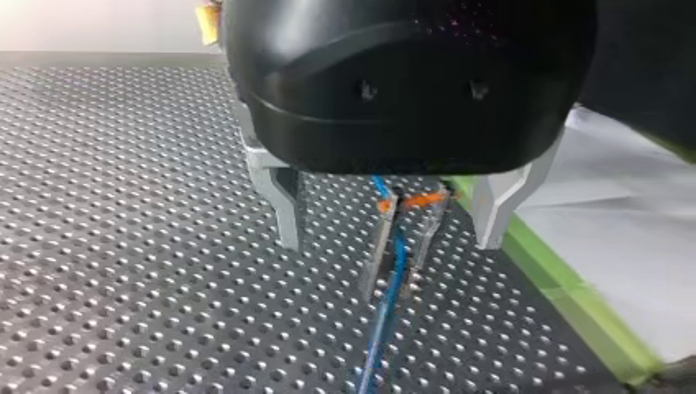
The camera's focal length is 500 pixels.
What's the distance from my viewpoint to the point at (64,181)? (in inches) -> about 17.9 inches
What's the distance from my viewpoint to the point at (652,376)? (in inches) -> about 14.4 inches
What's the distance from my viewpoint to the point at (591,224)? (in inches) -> about 21.0 inches
